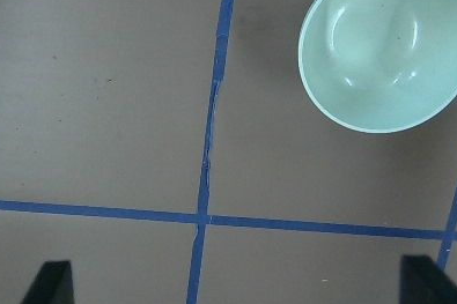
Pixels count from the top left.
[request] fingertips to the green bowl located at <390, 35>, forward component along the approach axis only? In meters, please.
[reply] 0.301 meters.
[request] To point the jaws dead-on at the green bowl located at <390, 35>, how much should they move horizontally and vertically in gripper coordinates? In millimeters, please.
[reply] Right 153 millimeters and up 59 millimeters.
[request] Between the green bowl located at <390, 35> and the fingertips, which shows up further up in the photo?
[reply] The green bowl located at <390, 35>.
